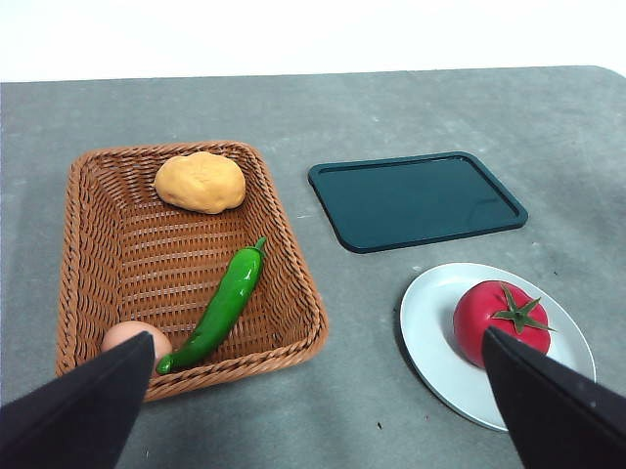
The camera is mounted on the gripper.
Which is further off, the dark flat tray at 416,201 or the tomato at 502,319?
the dark flat tray
the egg at 123,330 further from lens than the wicker basket at 98,244
Reply YES or NO.
NO
Estimate the camera's range to the point at 46,425. (Unit: meters)
0.081 meters
Pick the nearer of the green chili pepper at 223,304 and the rounded orange-yellow fruit at 201,182.
the green chili pepper
